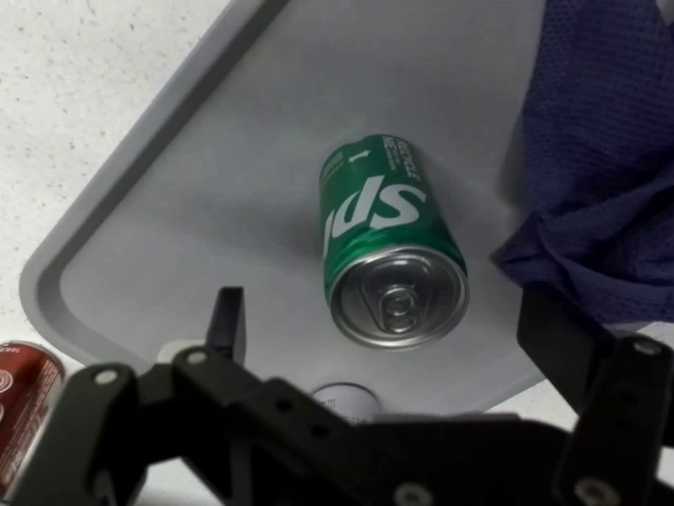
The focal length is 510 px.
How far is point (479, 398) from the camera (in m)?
0.364
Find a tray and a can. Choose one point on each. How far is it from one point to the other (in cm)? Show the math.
Tray: at (253, 154), depth ≈ 28.2 cm
Can: at (376, 204), depth ≈ 20.9 cm
Difference across the image ≈ 6.4 cm
Depth difference = 28.2 − 20.9 = 7.3 cm
Straight-line distance = √(difference across the image² + depth difference²) = √(6.4² + 7.3²) = 9.7 cm
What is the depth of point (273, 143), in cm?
27.7
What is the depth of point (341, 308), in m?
0.205
